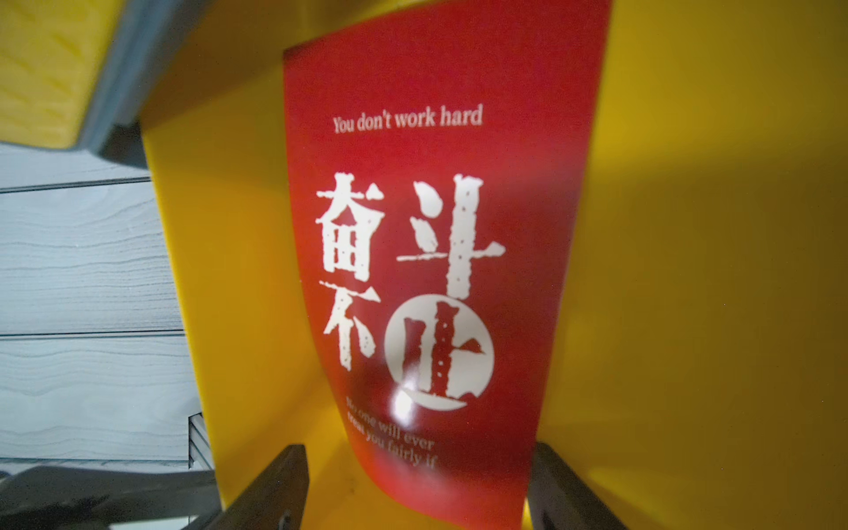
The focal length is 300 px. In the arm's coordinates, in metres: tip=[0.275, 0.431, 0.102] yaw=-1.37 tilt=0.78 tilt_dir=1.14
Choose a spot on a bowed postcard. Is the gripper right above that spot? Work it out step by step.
Bowed postcard: pixel (436, 252)
Where the gripper would land: (421, 446)
Error right in the picture ≈ 0.010 m
Error up in the picture ≈ 0.057 m
Picture right, in the arm's axes = (cos(yaw), sin(yaw)) = (cos(-1.37), sin(-1.37)) = (0.199, -0.980)
Picture up, in the arm's axes = (-sin(yaw), cos(yaw)) = (0.980, 0.199)
Move = error right × picture right + error up × picture up = 0.010 × (0.199, -0.980) + 0.057 × (0.980, 0.199) = (0.058, 0.002) m
Goal = tip + move = (0.275, 0.431) + (0.058, 0.002) = (0.333, 0.433) m
Length of the move = √(0.058² + 0.002²) = 0.058 m
Lined up (within 0.02 m)? 0.058 ≥ 0.02, so no
